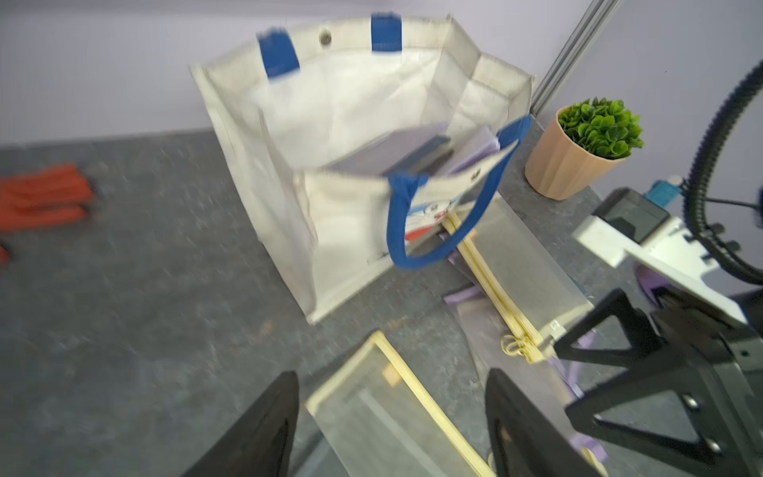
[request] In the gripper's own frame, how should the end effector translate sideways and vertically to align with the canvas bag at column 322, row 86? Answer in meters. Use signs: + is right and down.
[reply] (-0.074, -0.092)
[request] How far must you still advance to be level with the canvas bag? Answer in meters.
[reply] 0.303
